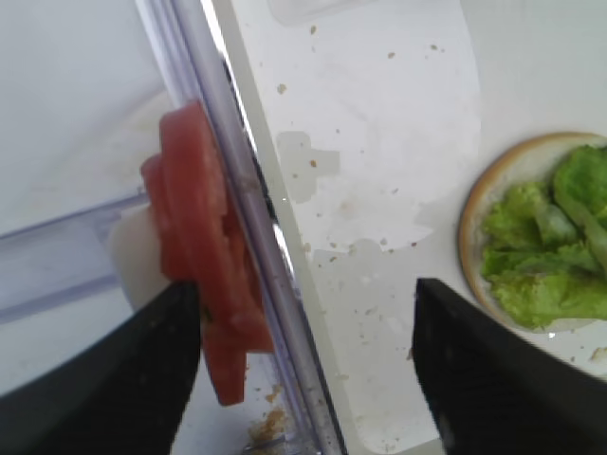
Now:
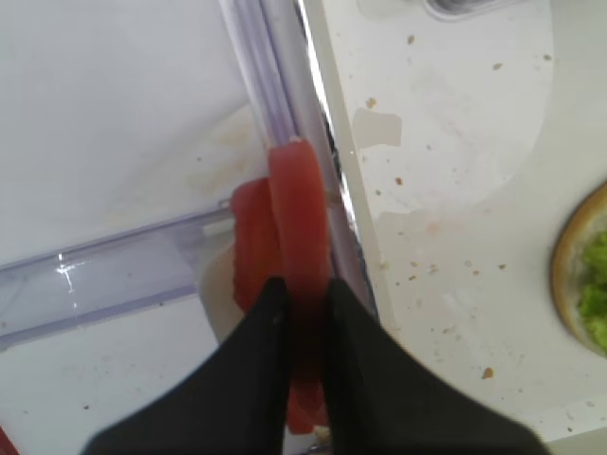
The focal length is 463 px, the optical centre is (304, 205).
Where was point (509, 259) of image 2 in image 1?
[419, 237]
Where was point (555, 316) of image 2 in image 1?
[467, 291]
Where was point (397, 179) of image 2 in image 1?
[312, 162]
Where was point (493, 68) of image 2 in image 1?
[388, 57]
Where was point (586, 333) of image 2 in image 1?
[493, 301]
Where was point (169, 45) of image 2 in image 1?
[84, 34]
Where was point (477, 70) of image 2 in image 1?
[374, 59]
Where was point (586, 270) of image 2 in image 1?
[486, 239]
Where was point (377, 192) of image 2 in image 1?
[294, 176]
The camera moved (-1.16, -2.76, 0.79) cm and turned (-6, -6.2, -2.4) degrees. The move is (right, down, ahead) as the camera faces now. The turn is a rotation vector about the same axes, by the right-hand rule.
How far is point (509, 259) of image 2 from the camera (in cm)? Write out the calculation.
Match in image 1: (419, 237)
Lens distortion: small
Without the rotation = (419, 237) rotated by (6, 6.2, 2.4) degrees = (473, 195)
Disparity in y = 195 - 259 = -64 px
Pixels from centre = 195 - 205 = -10 px
Depth = (focal length * move down - pixels from centre * move ahead) / disparity = (463 * (-2.76) - (-10) * 0.79) / (-64) = (-1277.88 - (-7.9)) / (-64) = -1269.98 / (-64) = 19.8 cm
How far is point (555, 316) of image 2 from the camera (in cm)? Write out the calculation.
Match in image 1: (467, 291)
Lens distortion: small
Without the rotation = (467, 291) rotated by (6, 6.2, 2.4) degrees = (520, 252)
Disparity in y = 252 - 316 = -64 px
Pixels from centre = 252 - 205 = 47 px
Depth = (focal length * move down - pixels from centre * move ahead) / disparity = (463 * (-2.76) - 47 * 0.79) / (-64) = (-1277.88 - 37.13) / (-64) = -1315.01 / (-64) = 20.5 cm
